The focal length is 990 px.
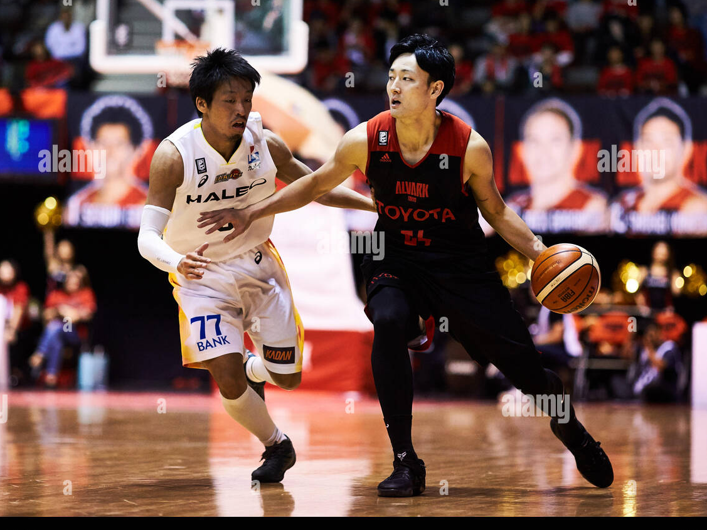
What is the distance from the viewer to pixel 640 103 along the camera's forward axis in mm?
11674

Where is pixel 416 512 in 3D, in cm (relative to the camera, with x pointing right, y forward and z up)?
(25, 391, -98)

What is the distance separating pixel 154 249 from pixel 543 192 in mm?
8062

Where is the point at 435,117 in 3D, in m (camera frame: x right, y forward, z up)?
(0.38, 4.63, 0.69)

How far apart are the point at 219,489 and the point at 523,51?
1015cm

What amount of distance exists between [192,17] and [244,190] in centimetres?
767

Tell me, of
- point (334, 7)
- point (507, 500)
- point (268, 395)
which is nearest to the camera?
point (507, 500)

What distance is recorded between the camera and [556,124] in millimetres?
11857

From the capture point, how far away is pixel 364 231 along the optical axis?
39.5ft

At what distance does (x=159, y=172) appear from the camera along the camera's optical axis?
4673mm

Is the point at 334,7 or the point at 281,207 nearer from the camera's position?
the point at 281,207

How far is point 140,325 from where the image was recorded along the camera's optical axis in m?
14.4

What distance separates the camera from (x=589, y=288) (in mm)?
4624

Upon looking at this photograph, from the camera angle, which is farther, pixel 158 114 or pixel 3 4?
pixel 3 4

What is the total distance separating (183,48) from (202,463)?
7.44 meters

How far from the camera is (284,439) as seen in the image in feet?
16.5

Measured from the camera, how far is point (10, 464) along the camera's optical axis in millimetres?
5307

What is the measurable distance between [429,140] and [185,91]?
8526mm

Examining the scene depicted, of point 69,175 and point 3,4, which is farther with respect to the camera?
point 3,4

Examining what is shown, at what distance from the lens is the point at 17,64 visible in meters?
14.1

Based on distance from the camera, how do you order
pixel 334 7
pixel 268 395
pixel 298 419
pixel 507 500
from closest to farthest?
pixel 507 500 → pixel 298 419 → pixel 268 395 → pixel 334 7

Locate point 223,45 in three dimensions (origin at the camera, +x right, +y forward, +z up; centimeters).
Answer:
(-151, 1147, 255)

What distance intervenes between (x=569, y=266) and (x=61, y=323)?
9.34m
